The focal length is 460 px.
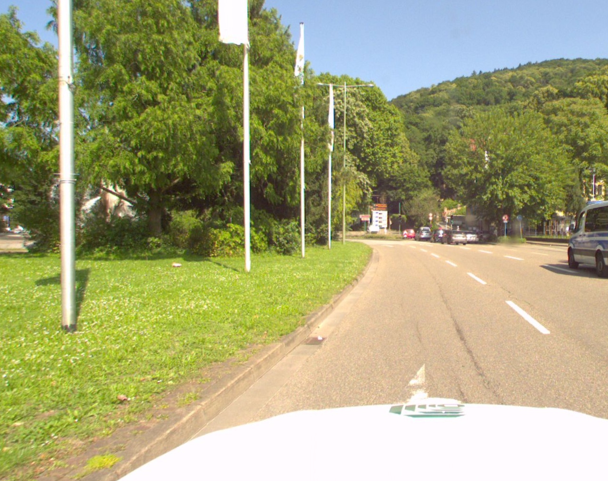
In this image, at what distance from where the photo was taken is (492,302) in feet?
28.6

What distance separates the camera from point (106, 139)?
16.4 metres

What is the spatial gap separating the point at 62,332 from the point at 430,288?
7.69 m

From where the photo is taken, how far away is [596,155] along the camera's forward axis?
172 feet

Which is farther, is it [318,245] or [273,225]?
[318,245]

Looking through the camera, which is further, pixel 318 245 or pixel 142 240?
pixel 318 245

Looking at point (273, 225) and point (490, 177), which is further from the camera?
point (490, 177)

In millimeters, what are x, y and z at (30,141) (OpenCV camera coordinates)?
(-8240, -3107, 17235)

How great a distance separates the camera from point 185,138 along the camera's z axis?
1608 cm

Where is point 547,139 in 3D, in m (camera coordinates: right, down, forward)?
(27.27, -11.28, 47.41)

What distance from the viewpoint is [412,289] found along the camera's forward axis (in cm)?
1112

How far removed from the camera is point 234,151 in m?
24.4

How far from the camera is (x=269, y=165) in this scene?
1840 cm

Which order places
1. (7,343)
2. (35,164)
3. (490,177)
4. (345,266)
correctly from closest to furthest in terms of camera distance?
(7,343) → (345,266) → (35,164) → (490,177)

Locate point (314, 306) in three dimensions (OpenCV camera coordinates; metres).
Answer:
(0.24, 1.13, 8.32)

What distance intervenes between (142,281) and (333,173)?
70.8 feet

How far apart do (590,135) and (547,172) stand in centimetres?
1437

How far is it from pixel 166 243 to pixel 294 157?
20.6ft

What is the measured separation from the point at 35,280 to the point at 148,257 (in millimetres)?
7730

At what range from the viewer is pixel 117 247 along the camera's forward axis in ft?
67.1

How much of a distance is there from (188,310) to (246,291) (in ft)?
7.64

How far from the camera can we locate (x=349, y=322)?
7.60 m

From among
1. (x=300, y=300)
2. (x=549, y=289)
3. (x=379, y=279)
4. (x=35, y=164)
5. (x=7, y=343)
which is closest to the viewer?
(x=7, y=343)
